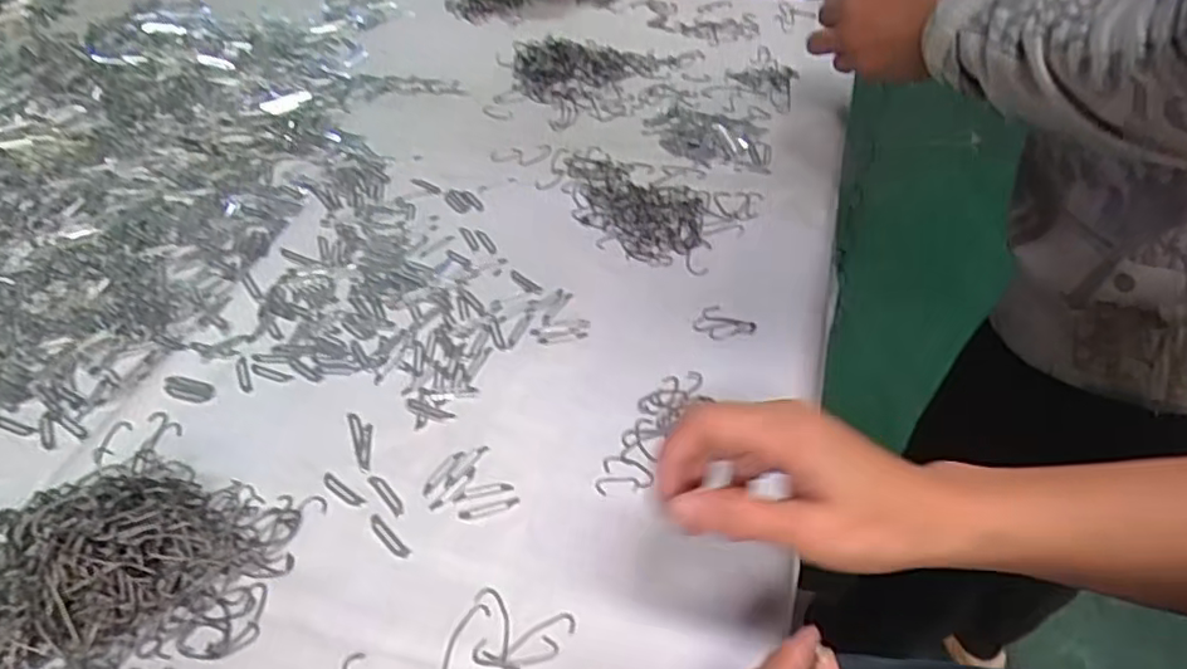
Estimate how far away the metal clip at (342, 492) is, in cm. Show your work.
Endpoints: (323, 476), (361, 506)
Physical span ≈ 2.8 cm
Apparent span = √((361 − 323)² + (506 − 476)²) = 48 px
Focal length ≈ 720 px
Depth = focal length × physical span / apparent span = 720 × 2.8 / 48 = 42.0 cm
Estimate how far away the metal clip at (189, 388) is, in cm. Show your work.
Endpoints: (164, 383), (214, 396)
Physical span ≈ 3.4 cm
Apparent span = √((214 − 164)² + (396 − 383)²) = 52 px
Depth = focal length × physical span / apparent span = 720 × 3.4 / 52 = 47.1 cm
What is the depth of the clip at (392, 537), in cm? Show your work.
Endpoints: (370, 516), (407, 557)
Physical span ≈ 3.0 cm
Apparent span = √((407 − 370)² + (557 − 516)²) = 55 px
Depth = focal length × physical span / apparent span = 720 × 3.0 / 55 = 39.3 cm
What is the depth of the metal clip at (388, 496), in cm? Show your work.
Endpoints: (373, 475), (402, 514)
Physical span ≈ 2.8 cm
Apparent span = √((402 − 373)² + (514 − 475)²) = 49 px
Depth = focal length × physical span / apparent span = 720 × 2.8 / 49 = 41.1 cm
